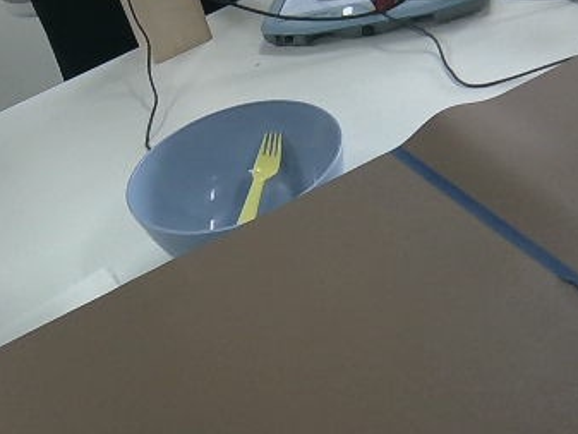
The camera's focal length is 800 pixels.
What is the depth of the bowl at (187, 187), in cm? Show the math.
True span ≈ 17.7 cm
Opposite edges: (134, 214), (330, 116)
Span in pixels = √((330 - 134)² + (214 - 116)²) = 219 px
Depth = focal length · true span / span in pixels = 800 · 17.7 / 219 = 64.7 cm
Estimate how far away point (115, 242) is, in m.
0.748
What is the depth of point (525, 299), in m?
0.453
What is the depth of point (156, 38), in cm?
94.5
